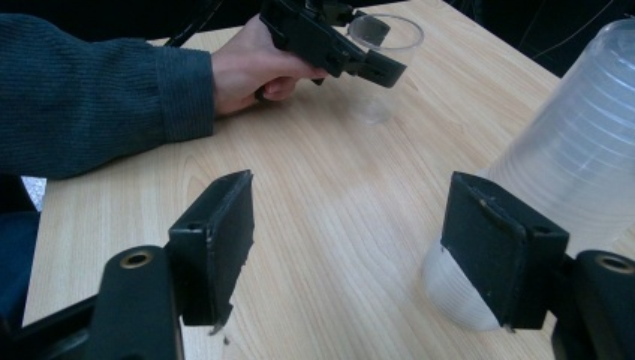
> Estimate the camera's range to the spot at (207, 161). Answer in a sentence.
The depth is 316 millimeters.
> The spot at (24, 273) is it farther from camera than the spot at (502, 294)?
yes
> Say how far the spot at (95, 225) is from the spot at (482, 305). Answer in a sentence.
I get 295 millimeters.
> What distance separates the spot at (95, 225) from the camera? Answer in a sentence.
That's 268 millimeters.
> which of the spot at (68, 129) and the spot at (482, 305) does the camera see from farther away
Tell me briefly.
Farther: the spot at (68, 129)
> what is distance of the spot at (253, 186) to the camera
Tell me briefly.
Close to 298 millimeters.
